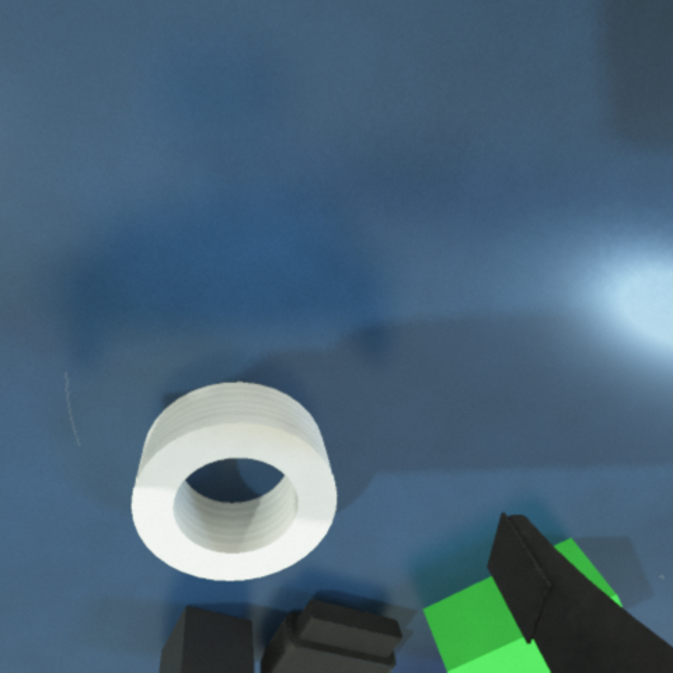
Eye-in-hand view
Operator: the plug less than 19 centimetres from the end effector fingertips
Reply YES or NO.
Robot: YES
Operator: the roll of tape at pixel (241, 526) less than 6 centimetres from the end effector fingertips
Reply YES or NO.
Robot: YES
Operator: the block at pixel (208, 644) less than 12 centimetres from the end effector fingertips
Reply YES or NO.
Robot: YES
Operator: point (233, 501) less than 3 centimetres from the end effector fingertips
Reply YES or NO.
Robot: NO
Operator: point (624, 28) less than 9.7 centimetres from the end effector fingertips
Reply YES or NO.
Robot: NO
